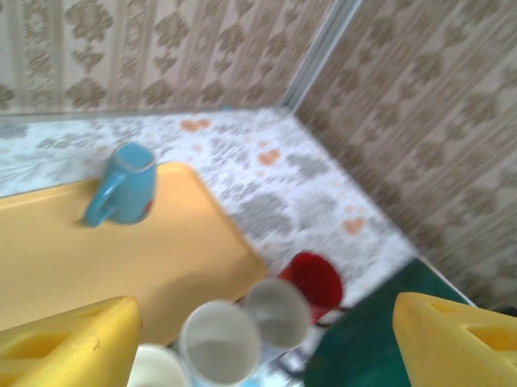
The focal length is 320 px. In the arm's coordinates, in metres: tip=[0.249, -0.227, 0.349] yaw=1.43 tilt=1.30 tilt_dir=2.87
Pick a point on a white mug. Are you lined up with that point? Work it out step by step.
White mug: pixel (275, 304)
Spot straight below the gripper: below the picture
Gap right in the picture ≈ 0.142 m
Gap up in the picture ≈ 0.164 m
Picture right, in the arm's axes = (cos(yaw), sin(yaw)) = (cos(1.43), sin(1.43)) = (0.140, 0.990)
Picture up, in the arm's axes = (-sin(yaw), cos(yaw)) = (-0.990, 0.140)
Move = gap right × picture right + gap up × picture up = 0.142 × (0.140, 0.990) + 0.164 × (-0.990, 0.140) = (-0.142, 0.164) m
New position = tip + move = (0.249, -0.227) + (-0.142, 0.164) = (0.107, -0.063) m
Length of the move = √((-0.142)² + 0.164²) = 0.217 m
Lined up (within 0.02 m)? 0.217 ≥ 0.02, so no
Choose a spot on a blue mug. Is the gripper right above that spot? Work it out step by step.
Blue mug: pixel (124, 197)
Spot straight below the gripper: below the picture
Gap right in the picture ≈ -0.086 m
Gap up in the picture ≈ 0.258 m
Picture right, in the arm's axes = (cos(yaw), sin(yaw)) = (cos(1.43), sin(1.43)) = (0.140, 0.990)
Picture up, in the arm's axes = (-sin(yaw), cos(yaw)) = (-0.990, 0.140)
Move = gap right × picture right + gap up × picture up = -0.086 × (0.140, 0.990) + 0.258 × (-0.990, 0.140) = (-0.267, -0.049) m
New position = tip + move = (0.249, -0.227) + (-0.267, -0.049) = (-0.018, -0.276) m
Length of the move = √((-0.267)² + (-0.049)²) = 0.271 m
Lined up (within 0.02 m)? 0.271 ≥ 0.02, so no
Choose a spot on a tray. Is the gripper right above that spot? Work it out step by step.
Tray: pixel (180, 260)
Spot straight below the gripper: below the picture
Gap right in the picture ≈ 0.012 m
Gap up in the picture ≈ 0.227 m
Picture right, in the arm's axes = (cos(yaw), sin(yaw)) = (cos(1.43), sin(1.43)) = (0.140, 0.990)
Picture up, in the arm's axes = (-sin(yaw), cos(yaw)) = (-0.990, 0.140)
Move = gap right × picture right + gap up × picture up = 0.012 × (0.140, 0.990) + 0.227 × (-0.990, 0.140) = (-0.223, 0.044) m
New position = tip + move = (0.249, -0.227) + (-0.223, 0.044) = (0.026, -0.183) m
Length of the move = √((-0.223)² + 0.044²) = 0.227 m
Lined up (within 0.02 m)? 0.227 ≥ 0.02, so no
